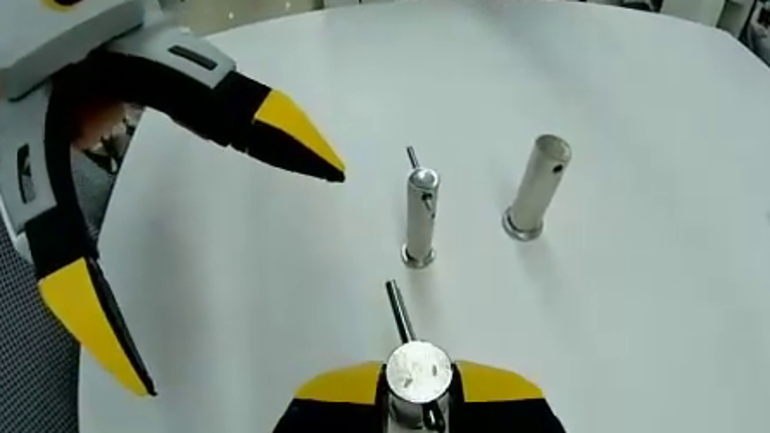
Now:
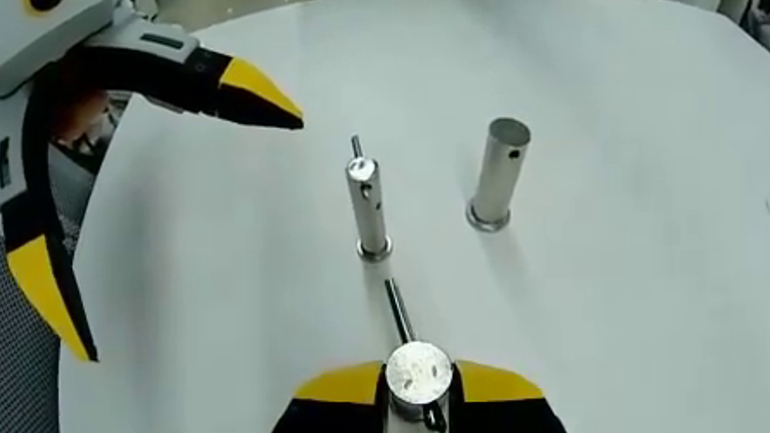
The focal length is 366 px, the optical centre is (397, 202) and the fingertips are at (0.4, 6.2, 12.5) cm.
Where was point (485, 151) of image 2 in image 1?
[528, 165]
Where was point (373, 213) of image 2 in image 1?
[429, 221]
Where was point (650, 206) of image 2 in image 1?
[664, 217]
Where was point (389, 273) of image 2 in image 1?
[429, 279]
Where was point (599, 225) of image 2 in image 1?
[621, 234]
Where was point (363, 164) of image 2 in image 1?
[427, 175]
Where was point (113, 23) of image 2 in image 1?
[142, 26]
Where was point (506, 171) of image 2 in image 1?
[546, 184]
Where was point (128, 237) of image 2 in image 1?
[154, 249]
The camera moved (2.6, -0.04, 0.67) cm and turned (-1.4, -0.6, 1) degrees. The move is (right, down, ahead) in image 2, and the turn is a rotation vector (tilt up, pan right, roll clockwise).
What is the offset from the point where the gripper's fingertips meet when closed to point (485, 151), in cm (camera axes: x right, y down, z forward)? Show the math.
Match in image 1: (528, 165)
Lens distortion: too large to triangulate
Depth by eye ~ 17.2 cm
Right of the camera = (x - centre x) * depth / focal length = (485 - 397) * 17.2 / 366 = 4.1 cm
Down from the camera = (y - centre y) * depth / focal length = (151 - 202) * 17.2 / 366 = -2.4 cm
From the fingertips = (right, down, depth) - fingertips = (4.1, -2.4, 17.2) - (0.4, 6.2, 12.5) = (3.7, -8.6, 4.7) cm
Between the fingers? no
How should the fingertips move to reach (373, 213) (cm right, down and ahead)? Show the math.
Match in image 1: (429, 221)
Lens distortion: small
Without the rotation = (429, 221) rotated by (1.4, 0.6, -1) degrees = (433, 211)
Shift in x = 433 - 373 = 60 px
Pixels from centre = 433 - 397 = 36 px
Depth = (focal length * move right - pixels from centre * move ahead) / shift = (366 * 2.6 - 36 * 0.67) / 60 = (951.6 - 24.12) / 60 = 927.48 / 60 = 15.5 cm
Right of the camera = (x - centre x) * depth / focal length = (373 - 397) * 15.5 / 366 = -1.0 cm
Down from the camera = (y - centre y) * depth / focal length = (213 - 202) * 15.5 / 366 = 0.5 cm
From the fingertips = (right, down, depth) - fingertips = (-1.0, 0.5, 15.5) - (0.4, 6.2, 12.5) = (-1.4, -5.7, 3.0) cm
Between the fingers? no
